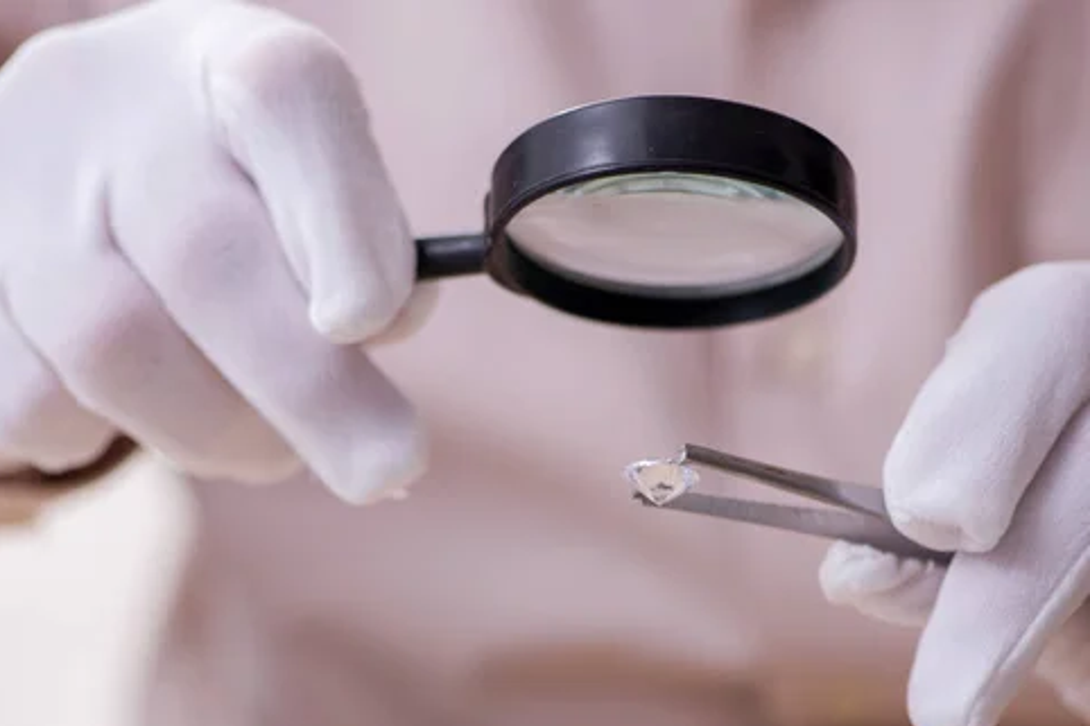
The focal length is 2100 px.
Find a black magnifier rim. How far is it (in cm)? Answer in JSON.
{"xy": [668, 150], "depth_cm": 33.7}
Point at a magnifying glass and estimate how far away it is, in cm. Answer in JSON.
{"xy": [661, 215], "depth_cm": 36.1}
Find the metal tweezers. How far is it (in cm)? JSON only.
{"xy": [824, 523], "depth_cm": 36.8}
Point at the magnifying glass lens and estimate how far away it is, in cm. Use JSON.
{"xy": [675, 236], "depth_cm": 36.8}
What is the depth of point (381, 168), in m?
0.40
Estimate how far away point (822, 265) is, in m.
0.38
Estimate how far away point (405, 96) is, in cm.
42.3
